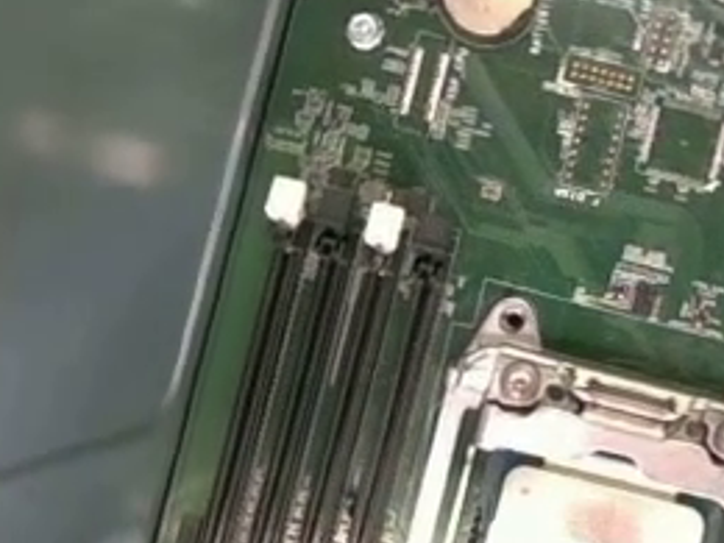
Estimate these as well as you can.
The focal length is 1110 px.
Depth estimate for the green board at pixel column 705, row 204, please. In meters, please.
0.228
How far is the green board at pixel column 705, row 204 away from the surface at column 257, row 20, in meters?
0.101
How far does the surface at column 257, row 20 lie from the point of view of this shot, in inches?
9.1
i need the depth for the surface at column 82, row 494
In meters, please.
0.205
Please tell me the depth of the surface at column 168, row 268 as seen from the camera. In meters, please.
0.220
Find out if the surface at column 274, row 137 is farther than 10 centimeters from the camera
yes
